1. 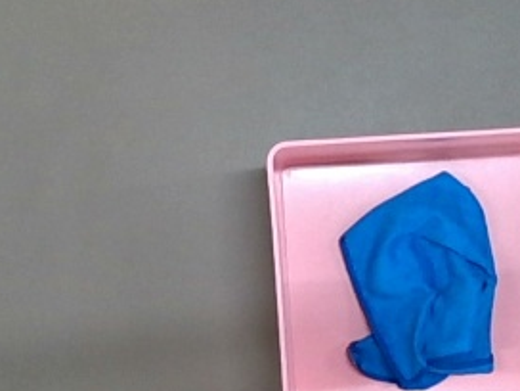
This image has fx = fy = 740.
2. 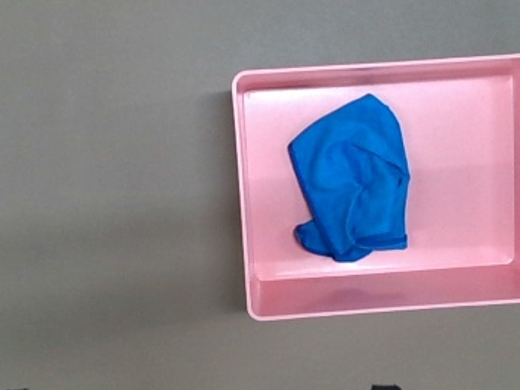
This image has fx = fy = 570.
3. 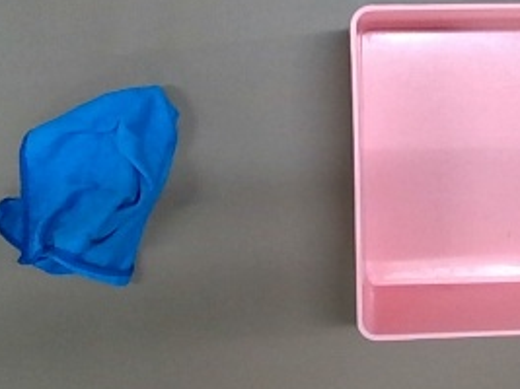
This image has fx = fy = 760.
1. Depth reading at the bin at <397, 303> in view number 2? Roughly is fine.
584mm
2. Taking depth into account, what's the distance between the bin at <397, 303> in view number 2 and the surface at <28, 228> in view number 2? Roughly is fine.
410mm
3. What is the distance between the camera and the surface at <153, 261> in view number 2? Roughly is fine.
646mm
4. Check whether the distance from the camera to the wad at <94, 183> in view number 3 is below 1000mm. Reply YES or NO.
YES
